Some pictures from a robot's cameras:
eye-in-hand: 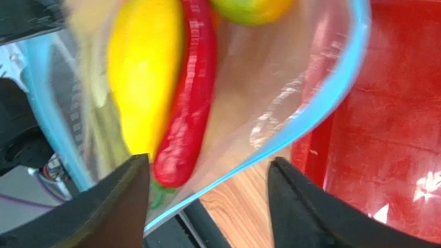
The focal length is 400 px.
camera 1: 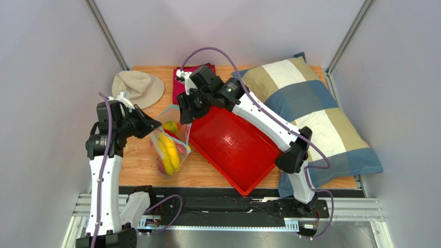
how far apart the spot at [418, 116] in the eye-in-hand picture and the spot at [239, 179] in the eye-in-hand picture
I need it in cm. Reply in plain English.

The 3D distance between the spot at [418, 116] in the eye-in-hand picture and the spot at [239, 179] in the eye-in-hand picture comes to 18.2 cm.

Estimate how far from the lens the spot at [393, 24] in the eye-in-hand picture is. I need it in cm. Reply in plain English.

The spot at [393, 24] in the eye-in-hand picture has a depth from the camera of 34.4 cm.

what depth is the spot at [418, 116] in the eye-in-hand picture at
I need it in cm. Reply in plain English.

Seen from the camera, the spot at [418, 116] in the eye-in-hand picture lies at a depth of 34.7 cm.

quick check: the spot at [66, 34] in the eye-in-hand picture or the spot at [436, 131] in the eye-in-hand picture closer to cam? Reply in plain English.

Of the spot at [436, 131] in the eye-in-hand picture and the spot at [66, 34] in the eye-in-hand picture, the one nearer the lens is the spot at [66, 34] in the eye-in-hand picture.

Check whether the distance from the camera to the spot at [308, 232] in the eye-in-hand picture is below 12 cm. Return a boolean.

true

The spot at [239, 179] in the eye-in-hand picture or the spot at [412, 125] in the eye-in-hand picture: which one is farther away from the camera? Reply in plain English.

Of the spot at [239, 179] in the eye-in-hand picture and the spot at [412, 125] in the eye-in-hand picture, the camera is farther from the spot at [239, 179] in the eye-in-hand picture.

